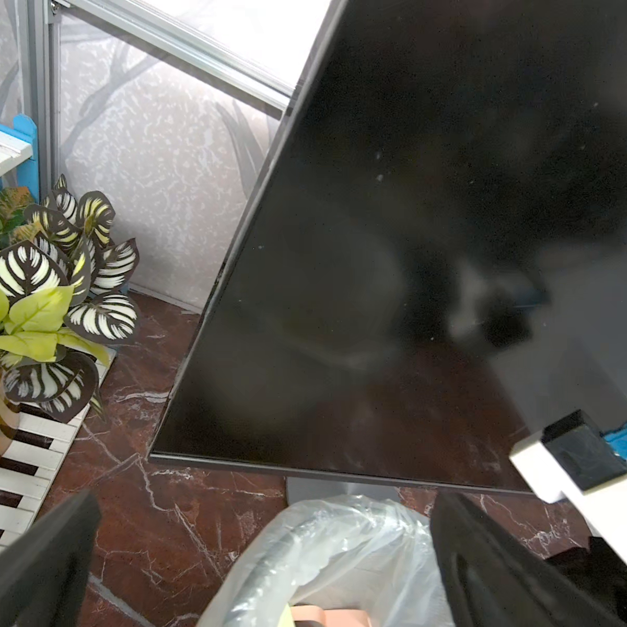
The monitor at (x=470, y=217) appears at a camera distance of 148 millimeters.
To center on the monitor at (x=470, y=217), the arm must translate right.
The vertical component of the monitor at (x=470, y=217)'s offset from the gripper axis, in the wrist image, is 54 millimeters up.
